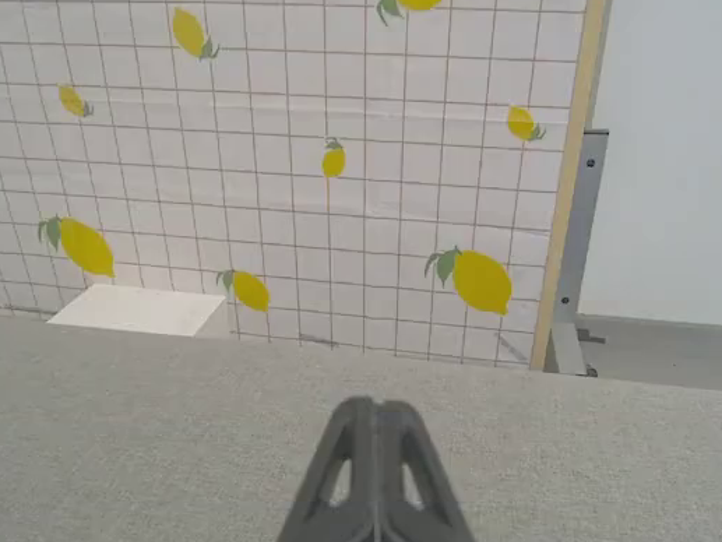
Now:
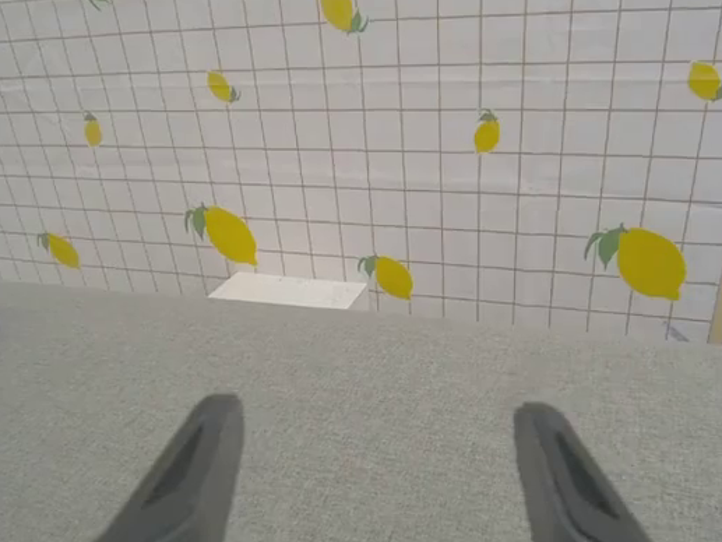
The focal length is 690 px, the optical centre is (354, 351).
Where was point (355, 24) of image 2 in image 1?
[206, 50]
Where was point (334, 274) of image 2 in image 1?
[193, 287]
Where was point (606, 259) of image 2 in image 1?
[444, 277]
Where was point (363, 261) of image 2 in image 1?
[221, 275]
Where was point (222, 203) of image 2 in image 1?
[77, 215]
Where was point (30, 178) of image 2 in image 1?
out of view
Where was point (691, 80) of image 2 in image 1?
[510, 121]
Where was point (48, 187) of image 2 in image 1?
out of view
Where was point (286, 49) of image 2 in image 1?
[140, 70]
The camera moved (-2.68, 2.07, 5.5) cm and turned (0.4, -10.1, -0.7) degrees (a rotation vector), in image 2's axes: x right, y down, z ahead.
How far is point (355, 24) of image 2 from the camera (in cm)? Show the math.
In image 1: (206, 50)
Lens distortion: small
Corrected for the turn = (206, 50) rotated by (-0.4, 10.1, 0.7) degrees = (334, 61)
Shift in y = 61 - 24 = 37 px
Pixels from centre = 61 - 351 = -290 px
Depth = (focal length · move down - pixels from centre · move ahead) / shift = (690 · 2.07 - (-290) · 5.5) / 37 = (1428.3 - (-1595)) / 37 = 3023.3 / 37 = 81.7 cm
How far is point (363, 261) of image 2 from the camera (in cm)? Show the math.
In image 1: (221, 275)
Lens distortion: small
Corrected for the turn = (221, 275) rotated by (-0.4, 10.1, 0.7) degrees = (345, 280)
Shift in y = 280 - 261 = 19 px
Pixels from centre = 280 - 351 = -71 px
Depth = (focal length · move down - pixels from centre · move ahead) / shift = (690 · 2.07 - (-71) · 5.5) / 19 = (1428.3 - (-390.5)) / 19 = 1818.8 / 19 = 95.7 cm
